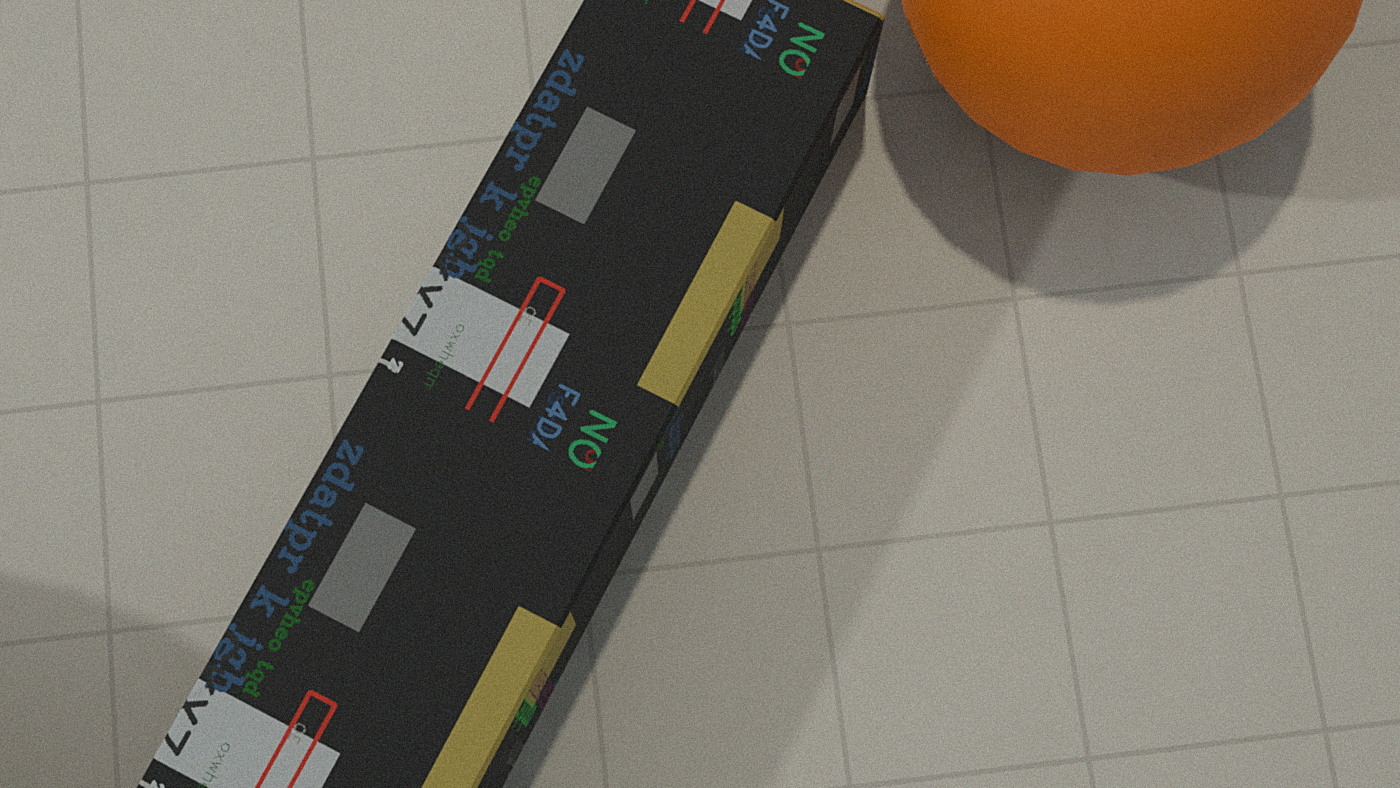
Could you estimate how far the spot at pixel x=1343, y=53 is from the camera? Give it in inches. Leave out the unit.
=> 15.1
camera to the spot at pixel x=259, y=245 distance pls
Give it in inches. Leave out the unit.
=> 14.7
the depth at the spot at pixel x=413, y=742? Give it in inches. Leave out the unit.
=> 12.4
